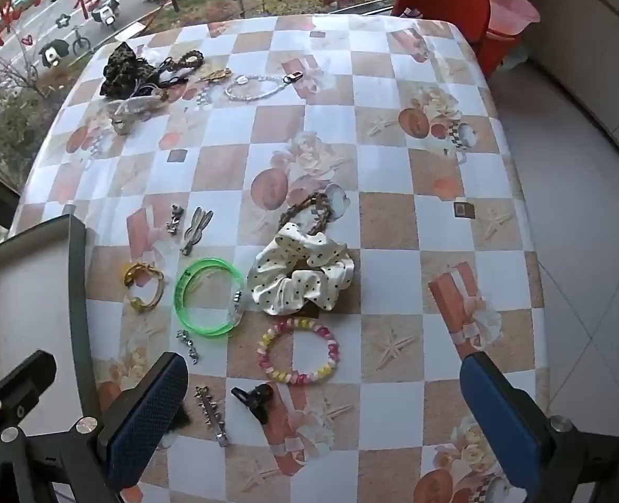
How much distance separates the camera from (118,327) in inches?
12.02

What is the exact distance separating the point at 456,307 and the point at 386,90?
303 millimetres

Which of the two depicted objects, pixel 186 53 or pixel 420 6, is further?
pixel 420 6

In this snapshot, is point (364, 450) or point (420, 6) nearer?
point (364, 450)

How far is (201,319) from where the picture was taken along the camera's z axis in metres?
0.307

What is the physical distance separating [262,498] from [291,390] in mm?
119

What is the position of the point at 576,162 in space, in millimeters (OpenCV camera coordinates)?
(1188, -419, 1042)

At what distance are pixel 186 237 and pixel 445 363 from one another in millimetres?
300

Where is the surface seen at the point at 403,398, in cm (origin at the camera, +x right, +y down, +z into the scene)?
(8.9, 13.9, 27.5)

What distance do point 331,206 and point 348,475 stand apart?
276 millimetres

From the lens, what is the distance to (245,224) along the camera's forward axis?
1.114 feet

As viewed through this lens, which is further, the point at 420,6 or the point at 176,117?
the point at 420,6

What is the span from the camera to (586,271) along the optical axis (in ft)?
2.880

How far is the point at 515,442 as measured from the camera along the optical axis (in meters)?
0.061

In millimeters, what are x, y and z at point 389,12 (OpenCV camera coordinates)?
(323, -1012, 1057)

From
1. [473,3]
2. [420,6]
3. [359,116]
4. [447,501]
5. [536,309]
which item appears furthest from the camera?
[420,6]

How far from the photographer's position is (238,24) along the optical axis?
48.1cm

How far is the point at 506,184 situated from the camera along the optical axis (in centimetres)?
33.9

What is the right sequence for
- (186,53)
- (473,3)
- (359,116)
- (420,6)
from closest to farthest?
(359,116), (186,53), (473,3), (420,6)

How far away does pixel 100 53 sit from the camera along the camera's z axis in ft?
1.585

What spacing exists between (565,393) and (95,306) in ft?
4.067

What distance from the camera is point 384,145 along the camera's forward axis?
1.211ft

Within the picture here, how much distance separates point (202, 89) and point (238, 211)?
8.82 inches
